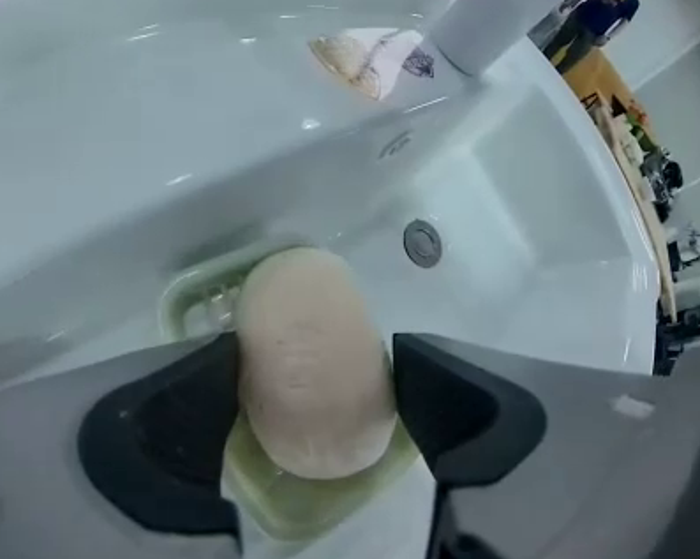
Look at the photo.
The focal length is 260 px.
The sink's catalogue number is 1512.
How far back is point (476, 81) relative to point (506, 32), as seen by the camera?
approx. 4.7 cm
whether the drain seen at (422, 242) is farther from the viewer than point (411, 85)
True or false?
true
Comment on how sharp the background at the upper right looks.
Somewhat blurry
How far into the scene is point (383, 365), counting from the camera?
approx. 9.5 cm
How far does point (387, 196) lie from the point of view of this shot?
approx. 31.5 cm
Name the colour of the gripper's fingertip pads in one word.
Black
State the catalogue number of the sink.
1512
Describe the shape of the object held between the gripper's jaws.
It is a rounded oval.
